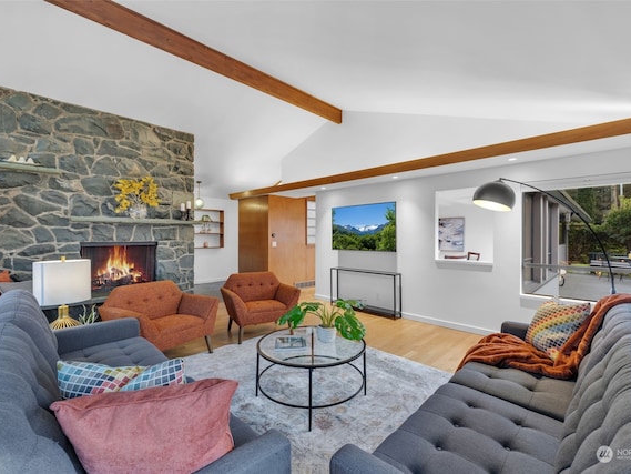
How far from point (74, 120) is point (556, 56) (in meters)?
4.86

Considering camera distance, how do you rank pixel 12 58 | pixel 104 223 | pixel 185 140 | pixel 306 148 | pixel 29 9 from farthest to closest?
pixel 306 148 → pixel 185 140 → pixel 104 223 → pixel 12 58 → pixel 29 9

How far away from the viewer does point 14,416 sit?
806 mm

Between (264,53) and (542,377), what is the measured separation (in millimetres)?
3481

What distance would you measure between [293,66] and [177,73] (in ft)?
4.73

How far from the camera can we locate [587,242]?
348cm

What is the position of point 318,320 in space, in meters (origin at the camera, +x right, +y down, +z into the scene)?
(0.05, 1.21, 4.75)

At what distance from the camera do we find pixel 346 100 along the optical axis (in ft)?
14.5

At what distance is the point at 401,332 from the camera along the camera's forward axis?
13.7 ft

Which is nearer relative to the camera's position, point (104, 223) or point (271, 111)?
point (104, 223)

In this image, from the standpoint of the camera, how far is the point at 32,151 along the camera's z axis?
3.77 metres

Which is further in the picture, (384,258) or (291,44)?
(384,258)

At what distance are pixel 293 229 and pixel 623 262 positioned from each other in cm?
600

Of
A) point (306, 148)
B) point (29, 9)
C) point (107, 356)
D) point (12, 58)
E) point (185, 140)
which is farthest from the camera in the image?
point (306, 148)

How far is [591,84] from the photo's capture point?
215 cm

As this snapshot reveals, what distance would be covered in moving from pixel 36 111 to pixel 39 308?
9.40ft

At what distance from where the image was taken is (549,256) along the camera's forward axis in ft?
12.4

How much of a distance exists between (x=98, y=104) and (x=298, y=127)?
9.29 feet

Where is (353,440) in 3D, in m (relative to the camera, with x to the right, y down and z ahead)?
(0.23, 1.25, 2.00)

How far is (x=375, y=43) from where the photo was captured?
2.42 meters

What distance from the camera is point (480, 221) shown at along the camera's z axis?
5.69m

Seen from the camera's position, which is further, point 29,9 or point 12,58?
point 12,58

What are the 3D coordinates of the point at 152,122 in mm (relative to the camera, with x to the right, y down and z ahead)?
(-2283, -1605, 4632)
